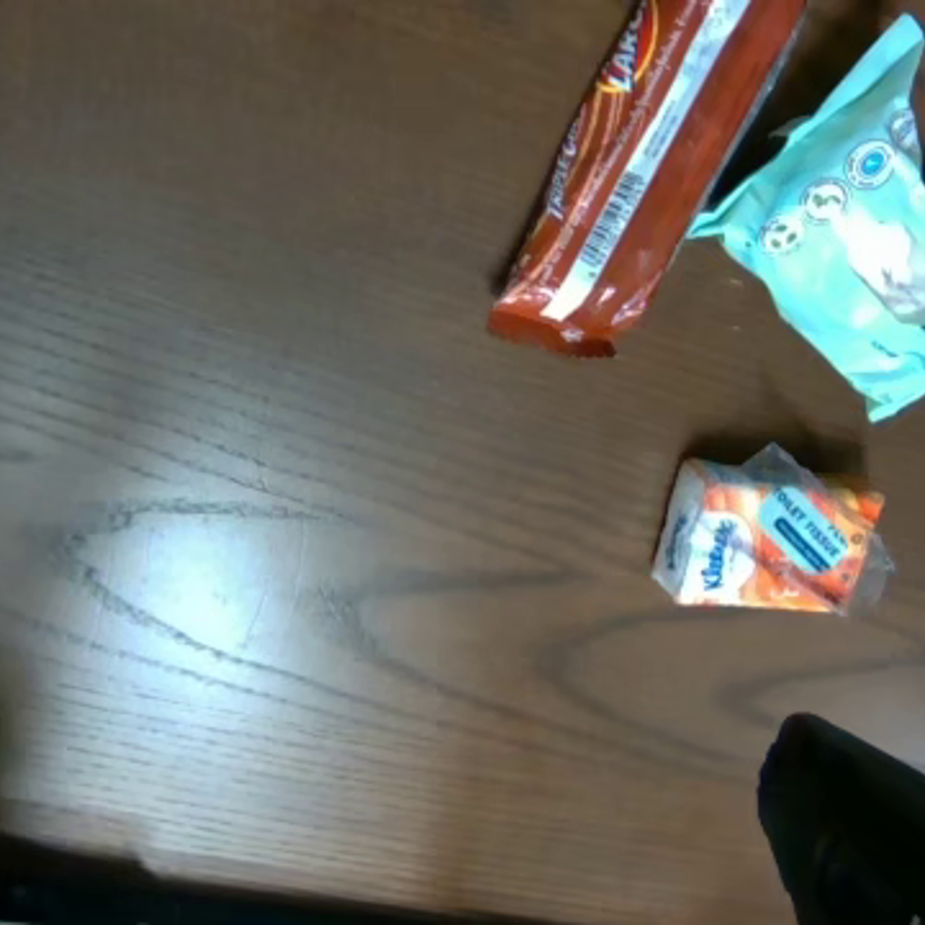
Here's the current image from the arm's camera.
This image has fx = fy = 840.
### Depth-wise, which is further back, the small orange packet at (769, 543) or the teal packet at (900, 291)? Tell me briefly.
The small orange packet, I'd say.

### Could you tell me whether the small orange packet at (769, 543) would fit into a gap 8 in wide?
Yes

